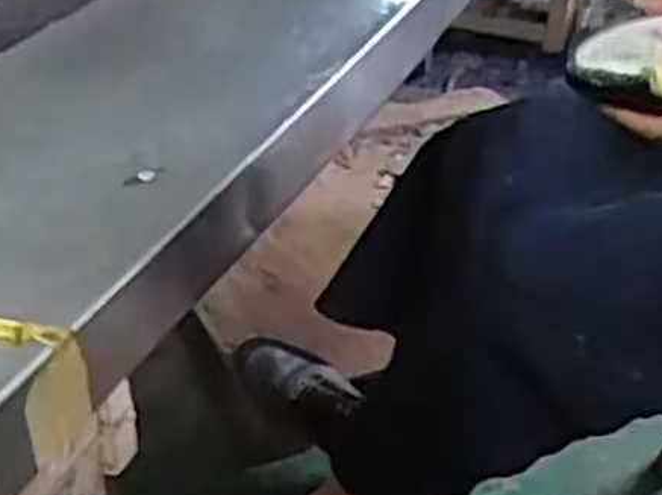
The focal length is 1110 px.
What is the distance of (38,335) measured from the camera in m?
0.49

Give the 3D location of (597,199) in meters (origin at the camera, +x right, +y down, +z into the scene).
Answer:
(0.224, -0.041, 0.940)

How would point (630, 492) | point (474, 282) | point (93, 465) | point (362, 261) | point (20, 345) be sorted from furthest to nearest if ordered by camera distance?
point (630, 492) > point (362, 261) > point (474, 282) > point (93, 465) > point (20, 345)

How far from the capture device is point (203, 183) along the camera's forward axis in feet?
2.08

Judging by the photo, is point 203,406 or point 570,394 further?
point 203,406

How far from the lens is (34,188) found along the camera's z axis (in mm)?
617

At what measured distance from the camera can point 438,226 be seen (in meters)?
1.08

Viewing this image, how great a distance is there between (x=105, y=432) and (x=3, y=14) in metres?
0.38

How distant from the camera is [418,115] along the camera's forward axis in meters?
2.02

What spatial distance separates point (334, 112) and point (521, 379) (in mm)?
311

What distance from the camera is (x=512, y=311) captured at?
0.91 meters

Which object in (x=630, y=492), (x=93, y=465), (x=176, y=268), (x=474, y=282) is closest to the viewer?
(x=176, y=268)

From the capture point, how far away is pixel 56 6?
965mm

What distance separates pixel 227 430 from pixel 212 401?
49 mm

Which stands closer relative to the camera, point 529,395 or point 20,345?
point 20,345

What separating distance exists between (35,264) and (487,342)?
1.491ft

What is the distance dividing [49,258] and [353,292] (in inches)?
22.13

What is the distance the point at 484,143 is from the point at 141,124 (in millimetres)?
429

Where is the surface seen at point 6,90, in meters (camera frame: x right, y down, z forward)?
(-0.216, -0.105, 0.732)

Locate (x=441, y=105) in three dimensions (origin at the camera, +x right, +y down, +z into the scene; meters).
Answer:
(0.207, -0.268, 2.093)

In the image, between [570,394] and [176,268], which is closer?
[176,268]

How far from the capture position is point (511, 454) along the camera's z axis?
3.256 feet

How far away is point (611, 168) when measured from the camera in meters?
0.94
